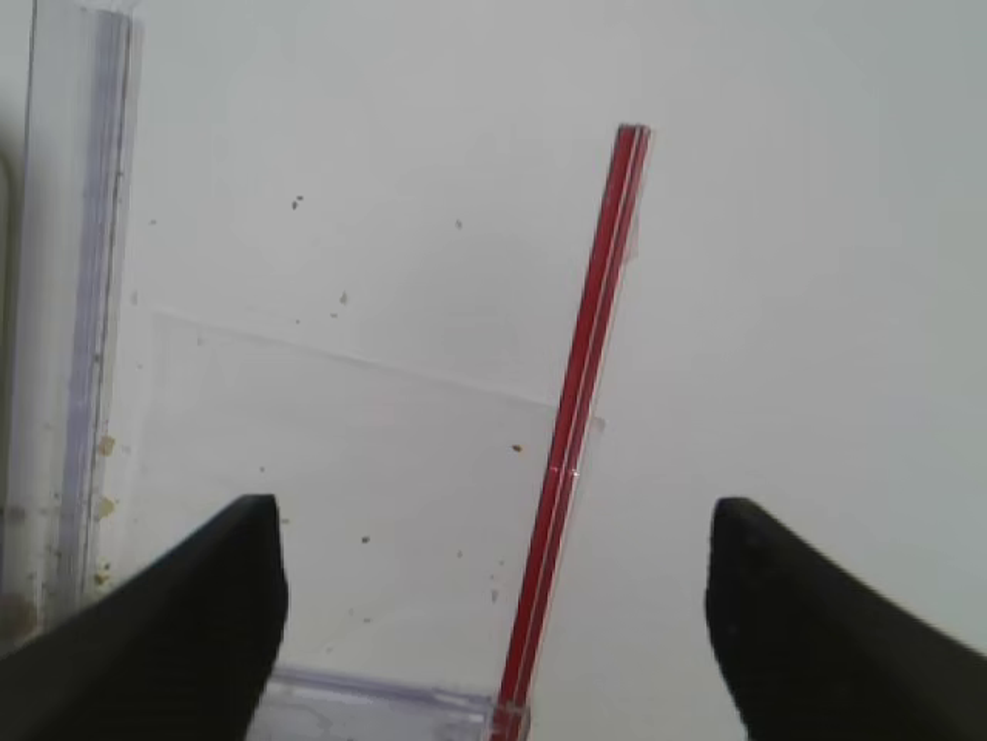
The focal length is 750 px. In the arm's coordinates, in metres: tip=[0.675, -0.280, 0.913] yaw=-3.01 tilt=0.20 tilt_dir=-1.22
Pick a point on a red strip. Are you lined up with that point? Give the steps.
Red strip: at (614, 223)
Going straight down, the gripper lands at: (512, 368)
Gap right in the image ≈ 0.033 m
Gap up in the image ≈ 0.050 m
Image right, in the arm's axes = (cos(yaw), sin(yaw)) = (cos(-3.01), sin(-3.01)) = (-0.991, -0.131)
Image up, in the arm's axes = (-sin(yaw), cos(yaw)) = (0.131, -0.991)
Move = gap right · image right + gap up · image up = 0.033 · (-0.991, -0.131) + 0.050 · (0.131, -0.991) = (-0.026, -0.054) m
New position = tip + move = (0.675, -0.280) + (-0.026, -0.054) = (0.649, -0.334) m
Distance to move = √((-0.026)² + (-0.054)²) = 0.060 m
Lined up (within 0.02 m)? 0.060 ≥ 0.02, so no
